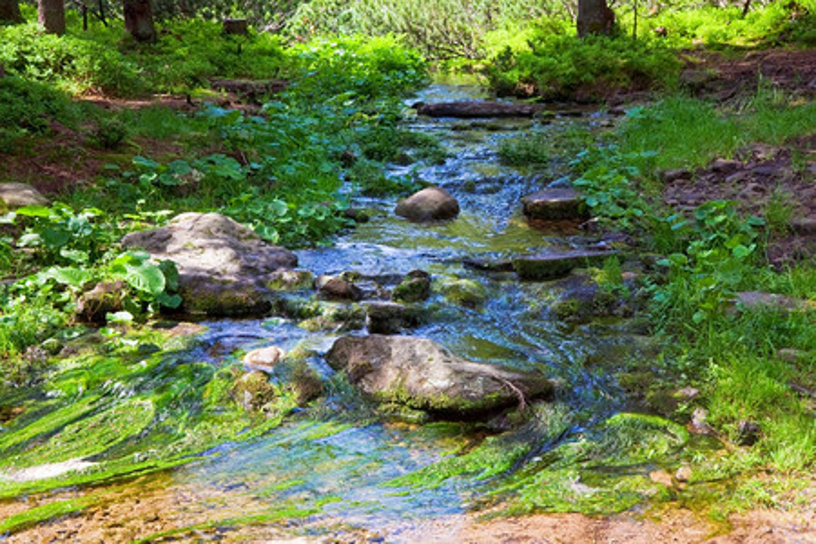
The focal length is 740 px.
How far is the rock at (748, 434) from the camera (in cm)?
363.7
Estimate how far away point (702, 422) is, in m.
3.84
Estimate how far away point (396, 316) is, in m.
5.18
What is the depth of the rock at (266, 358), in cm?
452.5
